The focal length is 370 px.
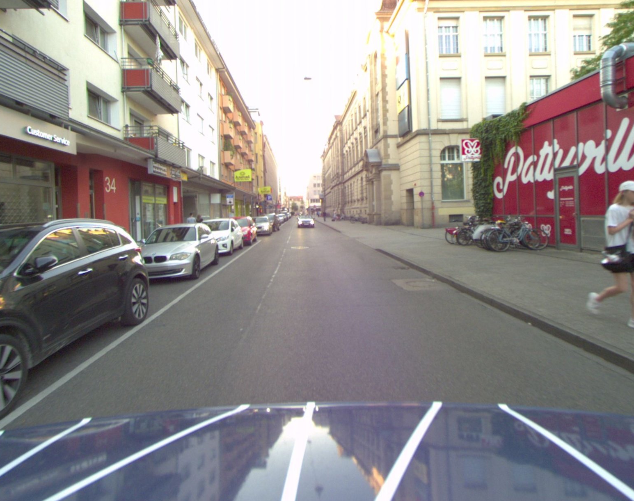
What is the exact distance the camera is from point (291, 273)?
10.5 meters

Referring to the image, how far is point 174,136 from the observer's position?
69.9 ft

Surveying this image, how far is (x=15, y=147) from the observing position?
927 centimetres

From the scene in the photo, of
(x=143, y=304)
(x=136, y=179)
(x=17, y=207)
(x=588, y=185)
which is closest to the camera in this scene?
(x=143, y=304)

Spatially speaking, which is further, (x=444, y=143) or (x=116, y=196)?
(x=444, y=143)

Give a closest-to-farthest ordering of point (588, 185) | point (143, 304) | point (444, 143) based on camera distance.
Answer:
point (143, 304)
point (588, 185)
point (444, 143)

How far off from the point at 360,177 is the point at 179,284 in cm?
4139

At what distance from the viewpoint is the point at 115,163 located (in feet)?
47.3

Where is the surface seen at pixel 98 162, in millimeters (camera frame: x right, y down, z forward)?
(-6645, -2692, 11048)

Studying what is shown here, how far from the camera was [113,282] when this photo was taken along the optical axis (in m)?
5.05

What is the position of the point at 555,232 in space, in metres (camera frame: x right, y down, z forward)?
(7.75, -0.65, 12.29)

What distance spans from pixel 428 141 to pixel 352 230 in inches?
347

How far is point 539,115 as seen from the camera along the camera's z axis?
1231cm

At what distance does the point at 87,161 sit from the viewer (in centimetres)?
1043

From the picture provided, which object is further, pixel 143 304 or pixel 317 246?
pixel 317 246

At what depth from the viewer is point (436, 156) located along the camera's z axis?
2711 cm

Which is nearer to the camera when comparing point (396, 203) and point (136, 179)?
point (136, 179)

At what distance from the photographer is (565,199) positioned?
1167 cm

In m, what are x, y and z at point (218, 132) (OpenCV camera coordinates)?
(-9.18, -11.03, 33.64)

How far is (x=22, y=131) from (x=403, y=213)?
92.1 ft

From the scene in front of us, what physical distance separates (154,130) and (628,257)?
19.4m

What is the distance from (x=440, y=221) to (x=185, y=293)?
22782 millimetres

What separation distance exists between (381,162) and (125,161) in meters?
23.6
